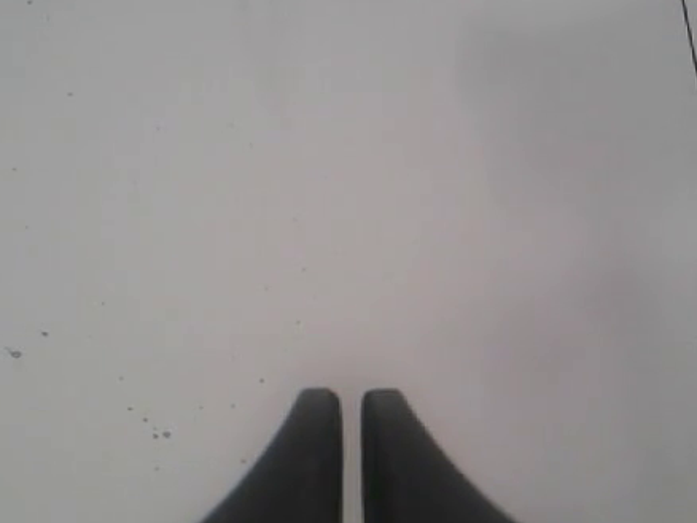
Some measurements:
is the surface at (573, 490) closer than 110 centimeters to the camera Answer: Yes.
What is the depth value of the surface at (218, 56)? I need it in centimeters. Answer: 71.0 centimeters.
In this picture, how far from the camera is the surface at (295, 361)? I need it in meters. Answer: 0.696 meters.
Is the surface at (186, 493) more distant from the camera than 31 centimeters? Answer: Yes.
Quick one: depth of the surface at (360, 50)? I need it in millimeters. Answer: 737 millimeters.
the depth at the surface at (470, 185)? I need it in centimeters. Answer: 74.9 centimeters.
